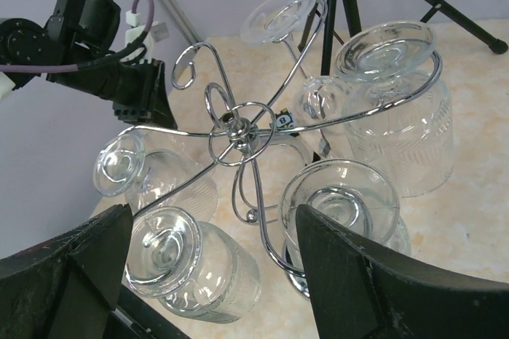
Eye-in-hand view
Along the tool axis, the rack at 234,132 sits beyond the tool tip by 8.7 centimetres.
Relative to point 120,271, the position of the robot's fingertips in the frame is higher.
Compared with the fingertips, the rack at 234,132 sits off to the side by 1.5 centimetres to the right.
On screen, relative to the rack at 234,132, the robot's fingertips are lower.
